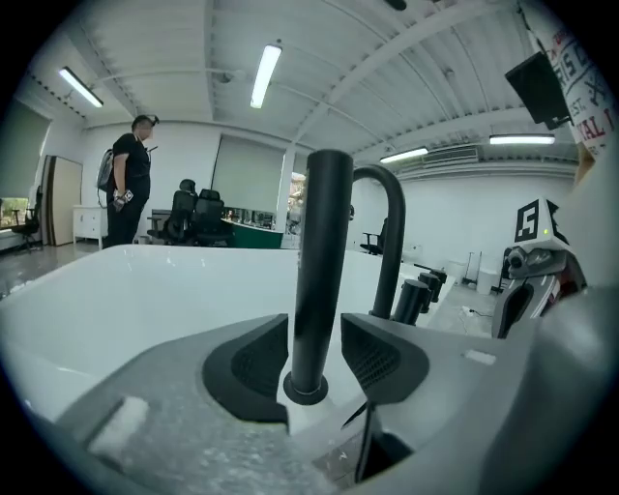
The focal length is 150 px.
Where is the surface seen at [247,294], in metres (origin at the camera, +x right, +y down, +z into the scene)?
(-0.283, 0.217, 0.598)

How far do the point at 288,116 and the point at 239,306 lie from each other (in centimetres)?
313.5

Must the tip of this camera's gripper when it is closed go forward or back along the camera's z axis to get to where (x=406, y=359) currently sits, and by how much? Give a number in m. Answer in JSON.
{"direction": "back", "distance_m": 0.067}

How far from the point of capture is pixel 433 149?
2.166m

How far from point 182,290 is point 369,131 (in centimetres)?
343.1

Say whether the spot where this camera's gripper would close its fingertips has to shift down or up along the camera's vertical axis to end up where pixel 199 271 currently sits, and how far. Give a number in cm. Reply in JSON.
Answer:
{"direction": "down", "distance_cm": 5.4}

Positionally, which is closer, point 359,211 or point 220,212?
point 220,212

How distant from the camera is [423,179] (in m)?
3.016

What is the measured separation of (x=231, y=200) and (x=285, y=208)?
3.908 feet

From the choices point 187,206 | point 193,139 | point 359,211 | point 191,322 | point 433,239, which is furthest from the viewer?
point 359,211

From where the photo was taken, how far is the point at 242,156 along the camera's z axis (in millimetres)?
2634

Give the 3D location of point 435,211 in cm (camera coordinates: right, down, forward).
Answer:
(300.4, -83.1, 284.0)

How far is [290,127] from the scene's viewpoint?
8.232 feet

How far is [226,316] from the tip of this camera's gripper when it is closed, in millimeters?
664

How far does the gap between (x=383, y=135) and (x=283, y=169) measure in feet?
7.393

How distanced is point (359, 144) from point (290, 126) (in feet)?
5.238

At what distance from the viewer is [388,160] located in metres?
2.793

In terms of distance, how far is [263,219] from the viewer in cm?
318.2

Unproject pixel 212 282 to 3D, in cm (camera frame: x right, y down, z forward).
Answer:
(-42.0, 15.9, 54.3)

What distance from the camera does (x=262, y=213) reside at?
314.0cm

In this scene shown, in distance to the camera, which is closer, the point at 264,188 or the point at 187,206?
the point at 187,206

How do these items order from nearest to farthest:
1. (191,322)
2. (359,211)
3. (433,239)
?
1. (191,322)
2. (433,239)
3. (359,211)

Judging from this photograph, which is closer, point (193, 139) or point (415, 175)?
point (193, 139)

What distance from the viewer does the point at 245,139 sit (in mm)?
2565

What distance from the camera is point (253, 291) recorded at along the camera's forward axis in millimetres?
600

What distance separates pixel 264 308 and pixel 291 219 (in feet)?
9.704

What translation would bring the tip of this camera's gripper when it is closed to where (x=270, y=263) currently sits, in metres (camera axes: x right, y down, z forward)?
(-0.194, 0.028, 0.539)
